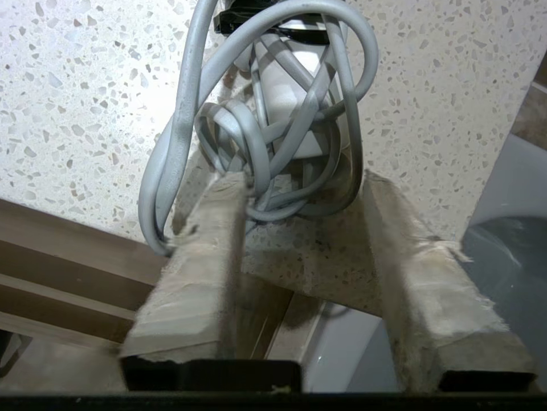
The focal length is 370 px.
the spot at pixel (294,319) to the white handle at (296,97) depth separation - 11.9 inches.
nearer item, the spot at pixel (308,77) vs the spot at pixel (139,106) - The spot at pixel (308,77).
depth of the spot at pixel (241,157) - 5.8 inches.
